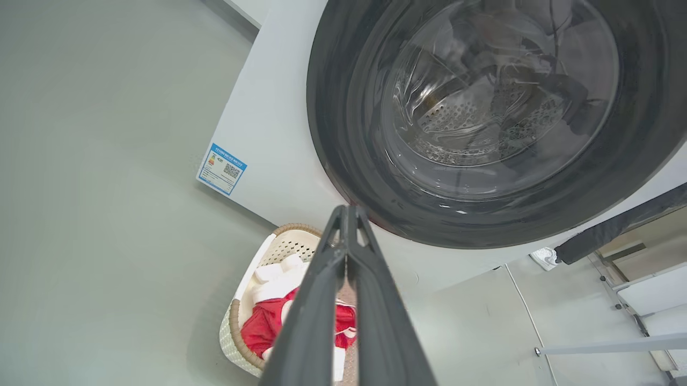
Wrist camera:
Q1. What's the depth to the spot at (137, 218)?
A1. ~452 mm

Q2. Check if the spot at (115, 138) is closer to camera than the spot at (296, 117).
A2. no

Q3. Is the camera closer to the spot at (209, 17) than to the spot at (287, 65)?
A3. no

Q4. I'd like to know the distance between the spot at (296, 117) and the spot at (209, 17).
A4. ~797 mm

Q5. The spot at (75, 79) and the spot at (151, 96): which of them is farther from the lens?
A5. the spot at (151, 96)

